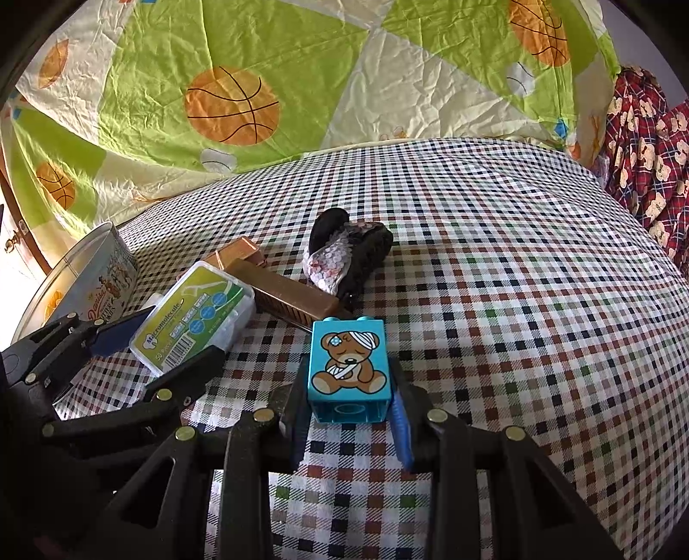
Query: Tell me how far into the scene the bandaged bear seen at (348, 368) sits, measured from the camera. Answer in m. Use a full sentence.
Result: The bandaged bear seen at (348, 368) lies at roughly 0.100 meters from the camera.
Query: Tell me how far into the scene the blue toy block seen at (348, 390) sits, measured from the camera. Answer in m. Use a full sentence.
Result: The blue toy block seen at (348, 390) lies at roughly 0.094 meters from the camera.
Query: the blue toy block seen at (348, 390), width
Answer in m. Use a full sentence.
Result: The blue toy block seen at (348, 390) is roughly 0.031 meters across.
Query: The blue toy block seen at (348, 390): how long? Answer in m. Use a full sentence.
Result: Physically, the blue toy block seen at (348, 390) is about 0.044 meters in length.
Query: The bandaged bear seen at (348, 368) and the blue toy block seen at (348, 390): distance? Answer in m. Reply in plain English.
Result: Straight-line distance, the bandaged bear seen at (348, 368) to the blue toy block seen at (348, 390): 0.009 meters.
